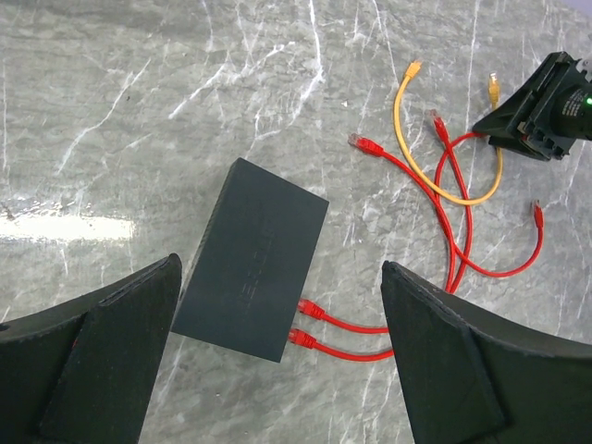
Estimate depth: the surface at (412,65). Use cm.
46.0 cm.

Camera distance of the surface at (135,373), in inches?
4.3 in.

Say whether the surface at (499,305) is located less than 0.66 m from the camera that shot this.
Yes.

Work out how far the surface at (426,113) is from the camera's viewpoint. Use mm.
470 mm.

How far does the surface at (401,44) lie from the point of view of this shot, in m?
0.468 m.

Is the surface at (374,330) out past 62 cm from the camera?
No.

